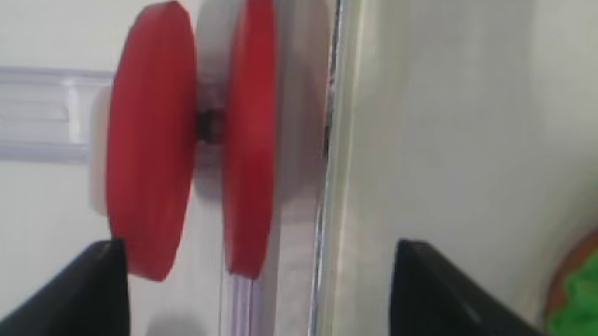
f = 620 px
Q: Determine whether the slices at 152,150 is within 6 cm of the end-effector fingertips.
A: Yes
